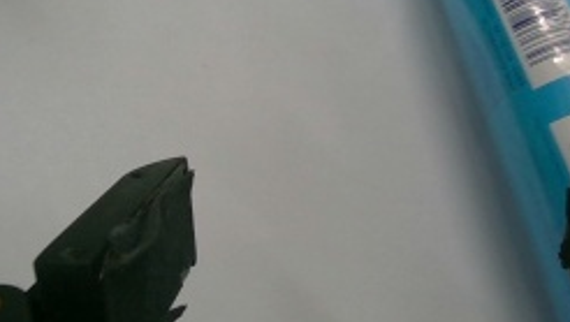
* **the spot at (96, 149) camera depth (centimetres):** 22.8
* **farther from lens, the spot at (541, 218) or the spot at (307, 154):** spot at (307, 154)
* **depth to the spot at (450, 279) (centimetres):** 20.4
* **the spot at (307, 154) ↔ the spot at (541, 218) distance (centimetres):** 10.1
* **the spot at (434, 165) depth (centimetres):** 22.7
* **Euclidean the spot at (135, 309)–the spot at (476, 193) (centimetres):** 18.1
* **shallower of the spot at (476, 193) and the spot at (135, 309):** spot at (135, 309)
* **Distance (the spot at (450, 279), the spot at (434, 165)) (centimetres):** 5.2
